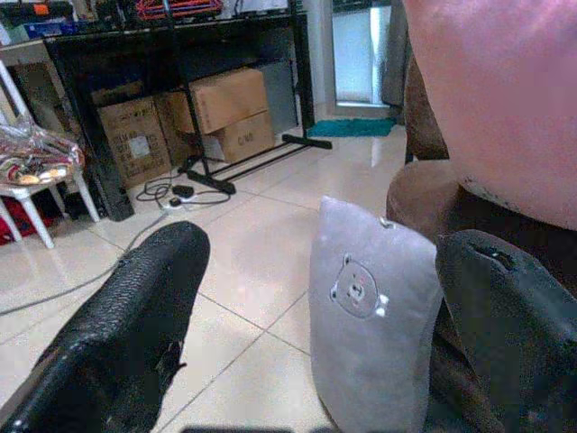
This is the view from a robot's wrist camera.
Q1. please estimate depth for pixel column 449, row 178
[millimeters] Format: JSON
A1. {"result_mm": 613}

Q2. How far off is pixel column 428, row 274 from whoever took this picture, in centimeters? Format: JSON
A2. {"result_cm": 44.0}

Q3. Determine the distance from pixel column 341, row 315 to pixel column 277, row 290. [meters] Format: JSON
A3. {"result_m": 0.503}

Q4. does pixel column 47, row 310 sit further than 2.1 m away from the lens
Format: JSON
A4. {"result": false}

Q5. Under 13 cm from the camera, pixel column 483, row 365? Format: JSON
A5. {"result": true}

